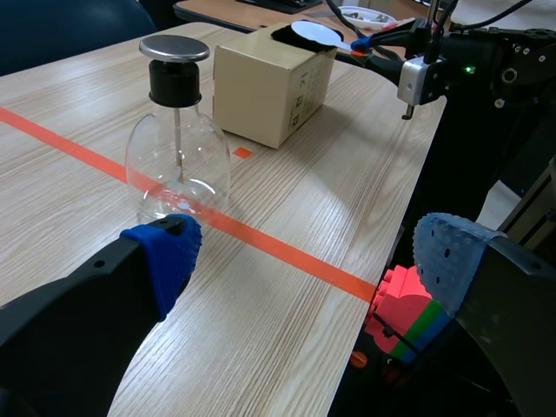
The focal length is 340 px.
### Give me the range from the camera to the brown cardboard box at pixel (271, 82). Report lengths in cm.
38.6cm

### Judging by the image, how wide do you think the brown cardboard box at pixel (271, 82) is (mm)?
125mm

